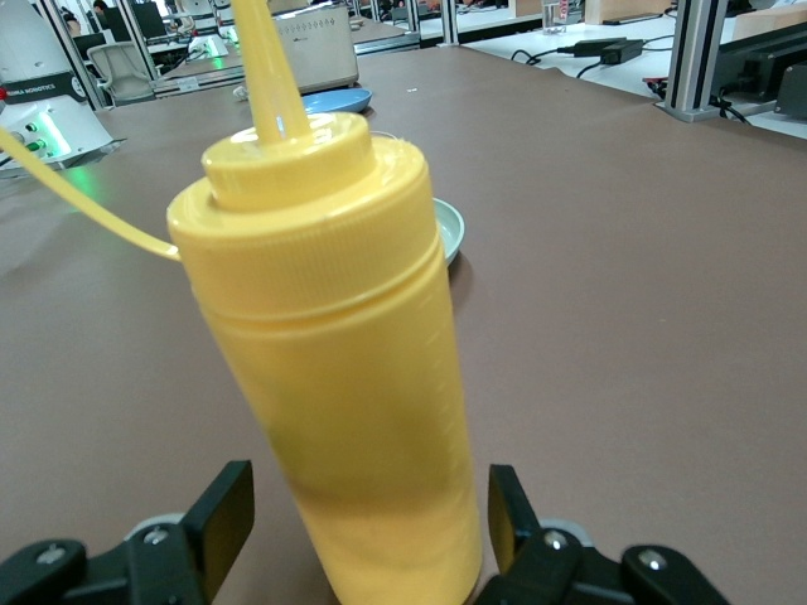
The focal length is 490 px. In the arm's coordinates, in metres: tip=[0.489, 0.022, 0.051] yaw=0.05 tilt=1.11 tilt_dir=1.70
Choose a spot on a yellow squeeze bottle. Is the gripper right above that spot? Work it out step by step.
Yellow squeeze bottle: at (307, 236)
Going straight down, the gripper lands at: (374, 482)
Gap right in the image: about 0.009 m (as if seen from straight overhead; perspective puts the point's pixel left of the landing spot)
Gap up in the image: about -0.022 m (as if seen from straight overhead; perspective puts the point's pixel above the landing spot)
Image right, in the arm's axes = (cos(yaw), sin(yaw)) = (cos(0.05), sin(0.05)) = (0.999, 0.050)
Image up, in the arm's axes = (-sin(yaw), cos(yaw)) = (-0.050, 0.999)
Move = gap right * image right + gap up * image up = 0.009 * (0.999, 0.050) + (-0.022) * (-0.050, 0.999) = (0.010, -0.022) m
Target = tip + move = (0.489, 0.022) + (0.010, -0.022) = (0.499, 0.000) m
Distance to move = sqrt(0.010^2 + (-0.022)^2) = 0.024 m
Lined up (within 0.02 m)? 0.024 >= 0.02, so no
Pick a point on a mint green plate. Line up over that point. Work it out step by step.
Mint green plate: at (452, 226)
Going straight down, the gripper lands at: (374, 482)
Gap right in the image: about 0.048 m
Gap up in the image: about 0.279 m
Image right, in the arm's axes = (cos(yaw), sin(yaw)) = (cos(0.05), sin(0.05)) = (0.999, 0.050)
Image up, in the arm's axes = (-sin(yaw), cos(yaw)) = (-0.050, 0.999)
Move = gap right * image right + gap up * image up = 0.048 * (0.999, 0.050) + 0.279 * (-0.050, 0.999) = (0.034, 0.281) m
Target = tip + move = (0.489, 0.022) + (0.034, 0.281) = (0.523, 0.303) m
Distance to move = sqrt(0.034^2 + 0.281^2) = 0.283 m
Already lined up (within 0.02 m)? 0.283 >= 0.02, so no
